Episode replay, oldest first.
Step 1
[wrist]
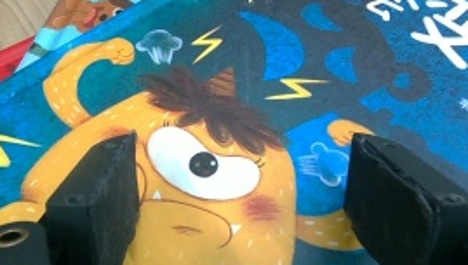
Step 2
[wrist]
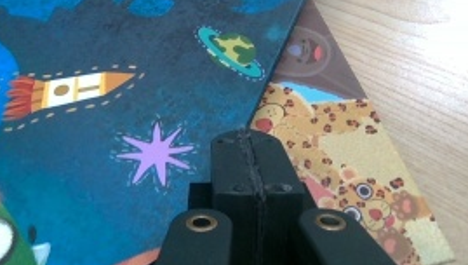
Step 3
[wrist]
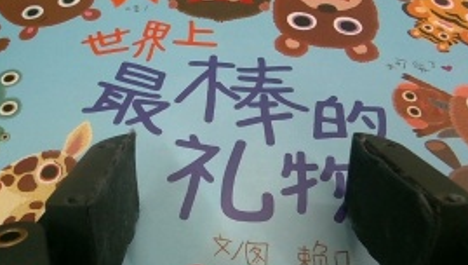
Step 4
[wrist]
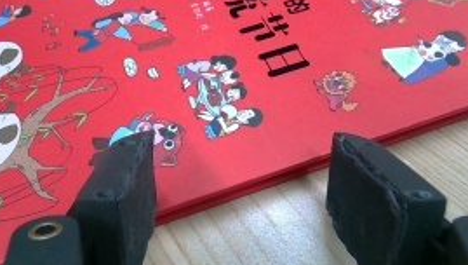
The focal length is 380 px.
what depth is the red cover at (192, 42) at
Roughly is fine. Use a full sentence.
From the viewpoint of this photo, the red cover at (192, 42) is 0.15 metres away.
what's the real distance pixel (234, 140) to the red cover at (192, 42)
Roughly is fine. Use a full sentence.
In the real scene, pixel (234, 140) and the red cover at (192, 42) are separated by 0.05 metres, point to point.
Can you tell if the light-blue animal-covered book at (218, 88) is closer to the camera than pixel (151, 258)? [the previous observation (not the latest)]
no
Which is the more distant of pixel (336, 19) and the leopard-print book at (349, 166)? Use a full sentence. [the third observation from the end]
When pixel (336, 19) and the leopard-print book at (349, 166) are compared by camera distance, the farther is pixel (336, 19).
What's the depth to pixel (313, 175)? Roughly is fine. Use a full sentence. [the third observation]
The distance from the camera to pixel (313, 175) is 0.11 metres.
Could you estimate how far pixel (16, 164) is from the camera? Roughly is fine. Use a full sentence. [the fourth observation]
Measured from the camera, pixel (16, 164) is 0.12 metres away.
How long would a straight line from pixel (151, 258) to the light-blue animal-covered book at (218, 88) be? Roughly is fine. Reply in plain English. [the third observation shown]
Straight-line distance, pixel (151, 258) to the light-blue animal-covered book at (218, 88): 0.06 metres.
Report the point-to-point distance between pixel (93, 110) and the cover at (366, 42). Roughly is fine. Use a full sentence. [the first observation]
Taking depth into account, pixel (93, 110) and the cover at (366, 42) are 0.10 metres apart.
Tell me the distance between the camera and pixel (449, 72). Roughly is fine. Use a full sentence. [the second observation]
Relative to the camera, pixel (449, 72) sits at a depth of 0.16 metres.
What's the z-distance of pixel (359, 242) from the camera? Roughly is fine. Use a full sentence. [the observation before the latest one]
The camera is separated from pixel (359, 242) by 0.10 metres.
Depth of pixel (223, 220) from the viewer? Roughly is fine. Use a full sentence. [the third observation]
The distance between the camera and pixel (223, 220) comes out to 0.10 metres.
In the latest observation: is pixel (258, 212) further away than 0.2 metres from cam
no
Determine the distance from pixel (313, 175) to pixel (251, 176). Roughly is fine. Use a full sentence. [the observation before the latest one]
The estimated distance from pixel (251, 176) to pixel (313, 175) is 0.02 metres.
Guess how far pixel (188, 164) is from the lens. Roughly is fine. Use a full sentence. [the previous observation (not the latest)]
The range from the camera to pixel (188, 164) is 0.11 metres.
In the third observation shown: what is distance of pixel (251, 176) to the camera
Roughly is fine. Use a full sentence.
The camera is separated from pixel (251, 176) by 0.11 metres.
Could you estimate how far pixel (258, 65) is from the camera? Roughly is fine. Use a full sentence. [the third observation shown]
From where the picture was taken, pixel (258, 65) is about 0.14 metres away.
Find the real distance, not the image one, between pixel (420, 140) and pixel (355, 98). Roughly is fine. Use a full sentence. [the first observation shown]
The segment joining pixel (420, 140) and pixel (355, 98) has a length of 0.02 metres.
